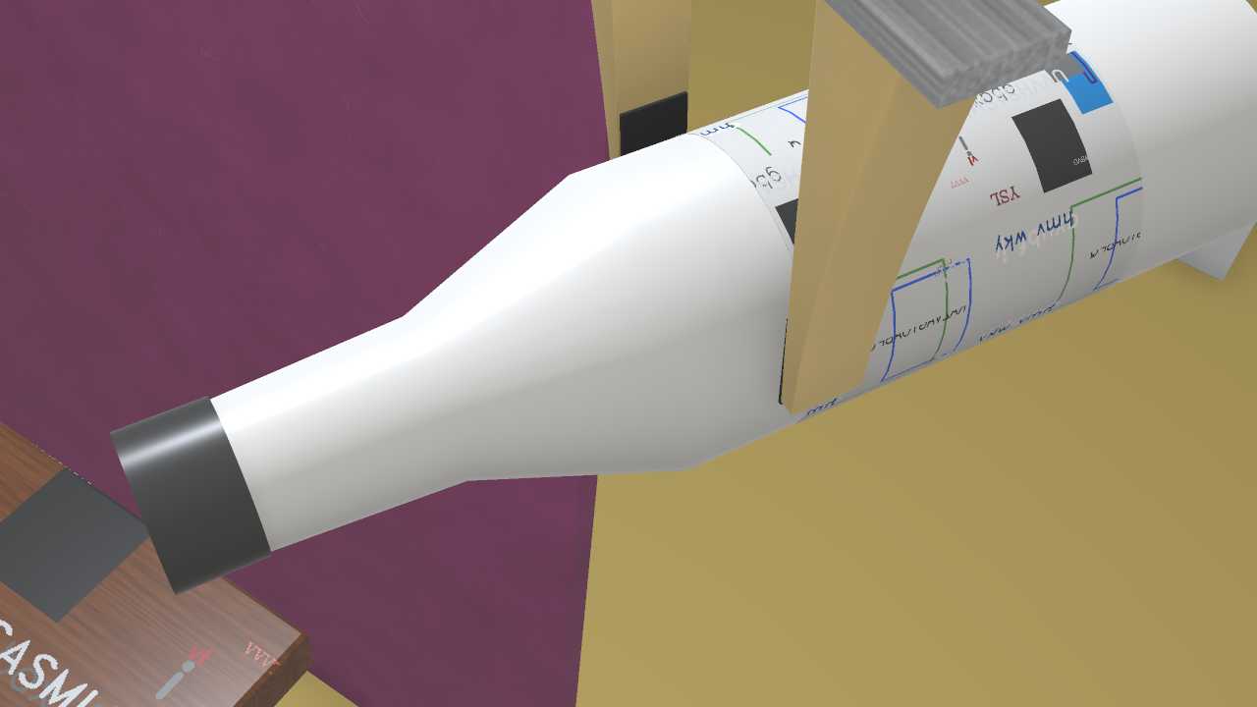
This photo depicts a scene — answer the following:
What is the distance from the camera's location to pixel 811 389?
0.262m

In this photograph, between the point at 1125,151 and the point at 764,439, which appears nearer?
the point at 1125,151

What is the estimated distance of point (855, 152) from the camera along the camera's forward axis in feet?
0.684

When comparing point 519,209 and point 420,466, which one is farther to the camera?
point 519,209

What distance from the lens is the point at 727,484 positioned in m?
1.487

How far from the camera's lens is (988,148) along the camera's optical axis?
275 mm

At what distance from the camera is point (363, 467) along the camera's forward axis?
25.3 cm

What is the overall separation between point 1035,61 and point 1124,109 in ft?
0.352

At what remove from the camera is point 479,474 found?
0.267 meters

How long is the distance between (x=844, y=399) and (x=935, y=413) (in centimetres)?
130.9

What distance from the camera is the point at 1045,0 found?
6.642 ft

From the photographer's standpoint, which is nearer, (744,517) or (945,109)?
(945,109)

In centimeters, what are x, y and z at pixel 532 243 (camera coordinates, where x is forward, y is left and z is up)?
(26.4, 1.7, 1.9)

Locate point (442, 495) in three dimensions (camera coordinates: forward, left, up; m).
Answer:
(0.945, 0.118, -0.090)

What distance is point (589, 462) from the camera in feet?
0.880

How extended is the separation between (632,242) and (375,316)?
608 mm

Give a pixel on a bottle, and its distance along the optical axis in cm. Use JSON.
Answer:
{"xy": [696, 295], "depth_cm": 25.6}

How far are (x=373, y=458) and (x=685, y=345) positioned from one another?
56 millimetres
